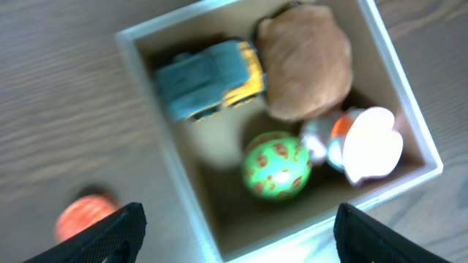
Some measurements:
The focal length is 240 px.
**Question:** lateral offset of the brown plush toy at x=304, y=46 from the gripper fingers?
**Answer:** Right by 5.5 centimetres

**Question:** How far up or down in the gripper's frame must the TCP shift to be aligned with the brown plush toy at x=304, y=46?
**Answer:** Up by 5.1 centimetres

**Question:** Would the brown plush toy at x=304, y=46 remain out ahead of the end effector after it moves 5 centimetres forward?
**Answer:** Yes

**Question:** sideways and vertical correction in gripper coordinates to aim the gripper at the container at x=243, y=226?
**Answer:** Right by 0.8 centimetres, down by 10.6 centimetres

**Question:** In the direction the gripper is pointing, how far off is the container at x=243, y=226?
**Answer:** 9.1 centimetres

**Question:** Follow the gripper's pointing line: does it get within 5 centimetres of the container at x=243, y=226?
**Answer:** No

